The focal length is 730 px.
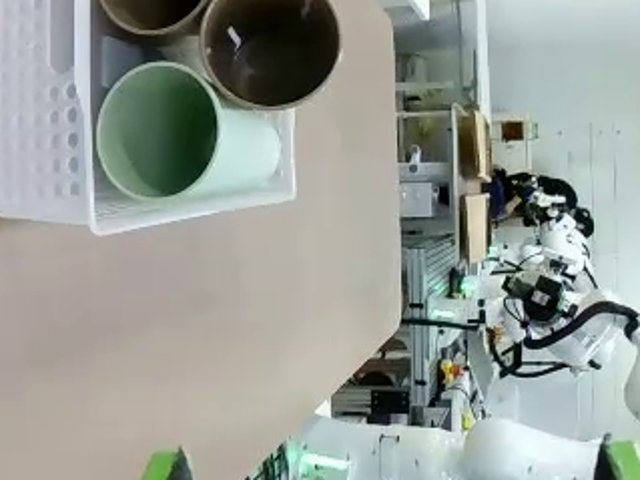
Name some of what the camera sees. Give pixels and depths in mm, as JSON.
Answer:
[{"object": "basket", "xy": [39, 47], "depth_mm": 384}, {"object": "mint cup", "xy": [161, 133], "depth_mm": 469}]

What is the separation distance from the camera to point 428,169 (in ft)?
10.443

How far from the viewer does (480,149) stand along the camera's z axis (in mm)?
2792

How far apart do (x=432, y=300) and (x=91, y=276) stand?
2.668 metres

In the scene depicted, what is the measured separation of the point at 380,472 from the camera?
1.207 meters

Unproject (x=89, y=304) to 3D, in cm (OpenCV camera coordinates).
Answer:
(-17.2, 4.8, 52.4)

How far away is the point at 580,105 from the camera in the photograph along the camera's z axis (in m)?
5.050

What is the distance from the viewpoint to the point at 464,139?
2.776 m

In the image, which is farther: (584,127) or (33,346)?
(584,127)

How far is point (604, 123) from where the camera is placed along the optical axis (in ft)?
16.495

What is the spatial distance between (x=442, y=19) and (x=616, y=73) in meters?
1.426

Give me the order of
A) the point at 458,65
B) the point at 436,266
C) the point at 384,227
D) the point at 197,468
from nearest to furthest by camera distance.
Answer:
the point at 197,468 < the point at 384,227 < the point at 436,266 < the point at 458,65

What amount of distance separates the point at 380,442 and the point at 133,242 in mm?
757

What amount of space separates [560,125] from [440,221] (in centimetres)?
234.7

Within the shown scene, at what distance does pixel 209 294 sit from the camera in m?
0.773

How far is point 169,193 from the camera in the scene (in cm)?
46.1

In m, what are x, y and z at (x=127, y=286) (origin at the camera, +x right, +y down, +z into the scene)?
(-0.159, 0.038, 0.587)

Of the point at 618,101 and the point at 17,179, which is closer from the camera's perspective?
the point at 17,179
